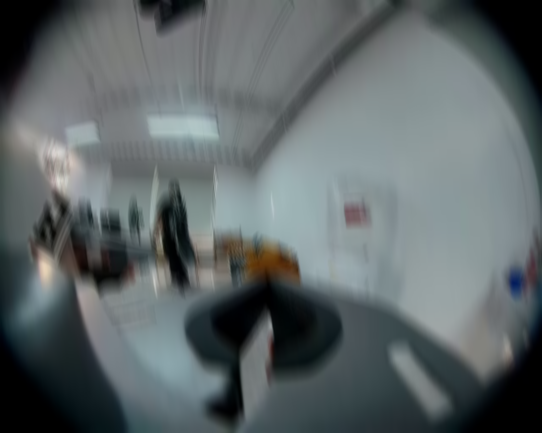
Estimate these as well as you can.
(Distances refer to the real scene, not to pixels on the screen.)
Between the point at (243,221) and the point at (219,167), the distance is 1.67 m.
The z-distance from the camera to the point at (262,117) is 1.83 m.
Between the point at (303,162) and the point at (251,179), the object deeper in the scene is the point at (251,179).
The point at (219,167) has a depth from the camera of 3.36 m.
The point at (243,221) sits 3.44 m from the camera.
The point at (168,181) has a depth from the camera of 3.01 m.
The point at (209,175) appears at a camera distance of 3.36 m.
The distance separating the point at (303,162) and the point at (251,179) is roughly 2.30 m.
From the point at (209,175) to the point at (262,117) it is 2.24 m.
